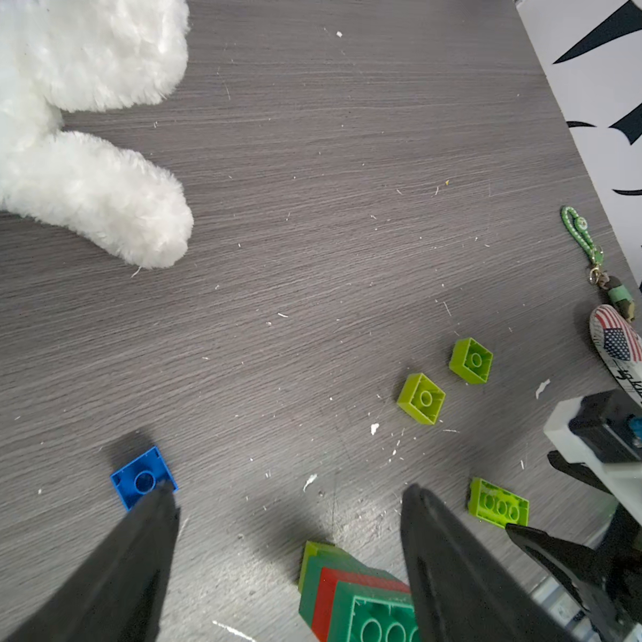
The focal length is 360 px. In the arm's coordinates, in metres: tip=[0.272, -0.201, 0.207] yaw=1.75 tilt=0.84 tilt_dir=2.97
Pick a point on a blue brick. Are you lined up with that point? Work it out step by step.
Blue brick: at (145, 471)
Where the gripper would land if lowered straight down: (189, 460)
Offset right in the image ~ -0.030 m
Offset up in the image ~ -0.005 m
Image right, in the arm's axes = (cos(yaw), sin(yaw)) = (cos(1.75), sin(1.75)) = (-0.178, 0.984)
Image up, in the arm's axes = (-sin(yaw), cos(yaw)) = (-0.984, -0.178)
Move = offset right * image right + offset up * image up = -0.030 * (-0.178, 0.984) + (-0.005) * (-0.984, -0.178) = (0.010, -0.029) m
New position = tip + move = (0.272, -0.201) + (0.010, -0.029) = (0.282, -0.230) m
Distance to move = sqrt(0.010**2 + (-0.029)**2) = 0.031 m
Lined up (within 0.02 m)? 0.031 >= 0.02, so no
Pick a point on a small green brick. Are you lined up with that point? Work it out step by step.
Small green brick: at (470, 357)
Where the gripper would land if lowered straight down: (189, 460)
Offset right in the image ~ 0.266 m
Offset up in the image ~ 0.083 m
Image right, in the arm's axes = (cos(yaw), sin(yaw)) = (cos(1.75), sin(1.75)) = (-0.178, 0.984)
Image up, in the arm's axes = (-sin(yaw), cos(yaw)) = (-0.984, -0.178)
Move = offset right * image right + offset up * image up = 0.266 * (-0.178, 0.984) + 0.083 * (-0.984, -0.178) = (-0.129, 0.247) m
New position = tip + move = (0.272, -0.201) + (-0.129, 0.247) = (0.143, 0.046) m
Distance to move = sqrt((-0.129)**2 + 0.247**2) = 0.279 m
Lined up (within 0.02 m)? 0.279 >= 0.02, so no
